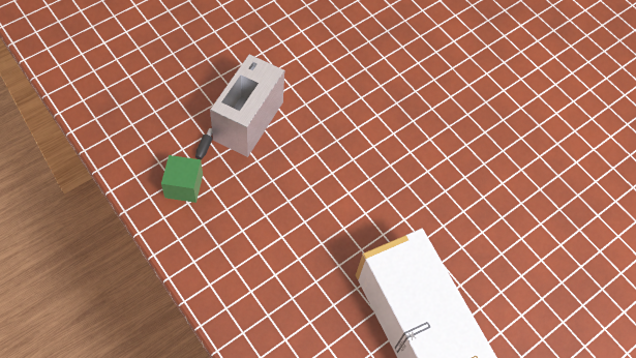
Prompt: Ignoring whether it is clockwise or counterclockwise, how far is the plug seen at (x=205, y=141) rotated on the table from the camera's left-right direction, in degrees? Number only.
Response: 73

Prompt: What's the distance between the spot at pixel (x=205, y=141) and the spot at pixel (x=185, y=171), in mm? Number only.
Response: 55

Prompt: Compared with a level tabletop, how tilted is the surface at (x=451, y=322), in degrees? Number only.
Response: 0

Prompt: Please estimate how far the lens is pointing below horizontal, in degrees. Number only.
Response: 63

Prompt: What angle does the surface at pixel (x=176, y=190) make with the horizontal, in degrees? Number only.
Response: 89

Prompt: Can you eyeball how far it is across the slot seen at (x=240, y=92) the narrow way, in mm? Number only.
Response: 22

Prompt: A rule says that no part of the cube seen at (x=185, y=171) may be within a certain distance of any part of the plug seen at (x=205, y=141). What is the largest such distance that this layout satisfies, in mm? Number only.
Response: 15

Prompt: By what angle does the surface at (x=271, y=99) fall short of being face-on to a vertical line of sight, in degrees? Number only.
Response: 89

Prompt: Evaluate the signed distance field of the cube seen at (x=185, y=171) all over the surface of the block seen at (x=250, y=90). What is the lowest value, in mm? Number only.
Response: 41

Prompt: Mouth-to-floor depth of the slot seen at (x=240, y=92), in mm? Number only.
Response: 41

